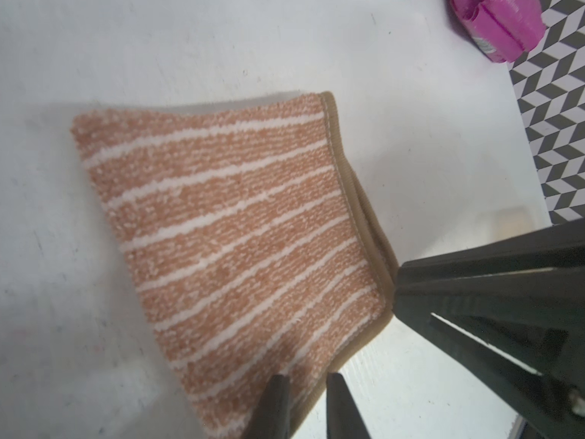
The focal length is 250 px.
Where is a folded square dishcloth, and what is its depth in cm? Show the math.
Pixel: (227, 236)
Endpoints: (201, 114), (314, 403)
Apparent span = sqrt((314 - 201)^2 + (403 - 114)^2) = 310 px
Real span: about 13.6 cm
Depth = focal length * real span / apparent span = 250 * 13.6 / 310 = 11.0 cm
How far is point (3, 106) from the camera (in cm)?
9.2
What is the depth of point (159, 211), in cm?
9.5
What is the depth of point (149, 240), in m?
0.094
